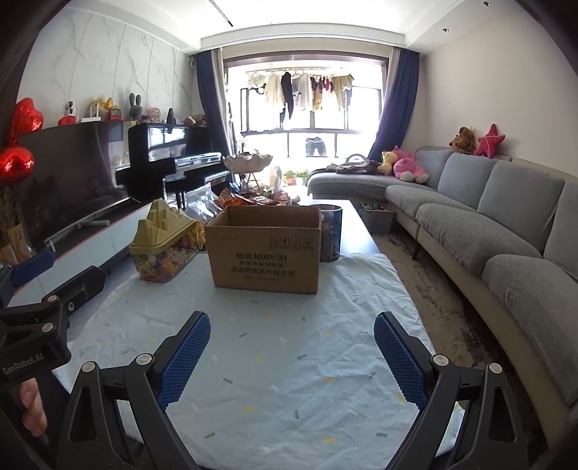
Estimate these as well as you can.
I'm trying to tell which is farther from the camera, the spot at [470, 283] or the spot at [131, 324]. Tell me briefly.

It would be the spot at [470, 283].

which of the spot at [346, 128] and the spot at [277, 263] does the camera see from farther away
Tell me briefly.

Farther: the spot at [346, 128]

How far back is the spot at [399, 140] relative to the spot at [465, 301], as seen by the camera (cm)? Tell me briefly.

About 151.4 centimeters further away.

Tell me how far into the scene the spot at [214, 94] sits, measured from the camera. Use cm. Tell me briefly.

228.1 centimeters or so.

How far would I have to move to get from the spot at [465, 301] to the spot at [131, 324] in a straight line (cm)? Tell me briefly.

Looks like 141.3 centimeters.

